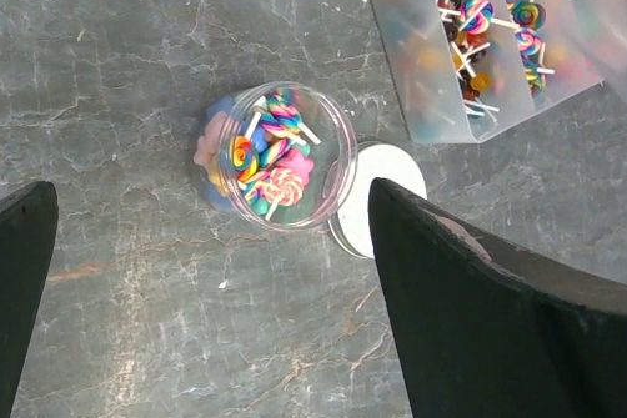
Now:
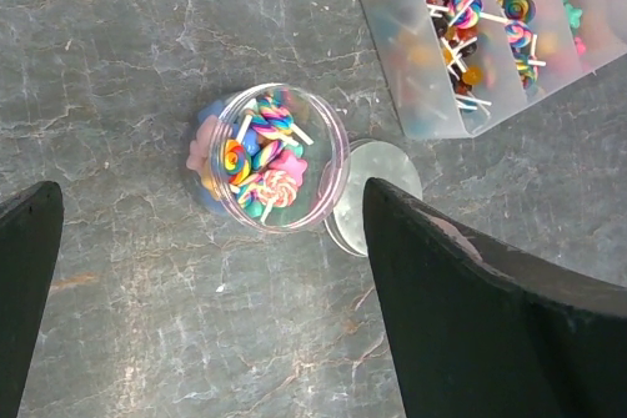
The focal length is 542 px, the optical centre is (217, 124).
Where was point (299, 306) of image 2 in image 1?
[300, 305]
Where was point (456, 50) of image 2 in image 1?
[465, 55]
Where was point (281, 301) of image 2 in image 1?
[283, 299]
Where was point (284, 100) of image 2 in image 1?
[293, 99]
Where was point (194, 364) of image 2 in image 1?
[194, 360]
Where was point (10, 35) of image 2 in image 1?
[23, 24]
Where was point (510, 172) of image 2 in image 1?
[514, 180]
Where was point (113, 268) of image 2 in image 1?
[116, 261]
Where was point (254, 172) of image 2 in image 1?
[261, 170]
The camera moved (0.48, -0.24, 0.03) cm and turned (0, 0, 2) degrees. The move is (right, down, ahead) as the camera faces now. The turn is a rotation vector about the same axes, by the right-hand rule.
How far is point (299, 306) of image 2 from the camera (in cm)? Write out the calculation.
Same point in image 1: (300, 305)
Lens distortion: small
Corrected for the turn = (300, 305) rotated by (0, 0, -2) degrees = (306, 302)
Disparity in x = 306 - 299 = 7 px, too small to triangulate
Depth by eye ~ 36.2 cm
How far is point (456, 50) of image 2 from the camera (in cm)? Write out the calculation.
Same point in image 1: (465, 55)
Lens distortion: small
Corrected for the turn = (465, 55) rotated by (0, 0, -2) degrees = (462, 46)
Disparity in x = 462 - 456 = 6 px, too small to triangulate
Depth by eye ~ 39.3 cm
